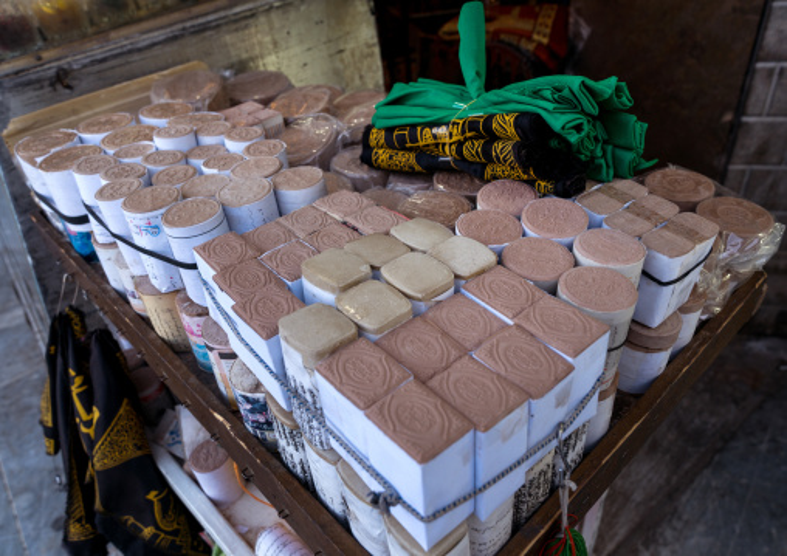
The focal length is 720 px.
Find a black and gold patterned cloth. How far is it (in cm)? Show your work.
Pixel: (481, 151)
Edges: (363, 140), (586, 163)
Span in the image = sqrt((586 - 363)^2 + (163 - 140)^2) = 224 px
True span: about 28.2 cm
Distance = focal length * true span / span in the image = 720 * 28.2 / 224 = 90.6 cm
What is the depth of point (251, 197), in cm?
88.1
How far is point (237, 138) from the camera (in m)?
1.031
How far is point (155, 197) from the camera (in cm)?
90.3
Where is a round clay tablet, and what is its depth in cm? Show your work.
Pixel: (736, 216)
Edges: (697, 206), (772, 225)
Span in the image = sqrt((772 - 697)^2 + (225 - 206)^2) = 77 px
True span: about 9.3 cm
Distance = focal length * true span / span in the image = 720 * 9.3 / 77 = 87.0 cm
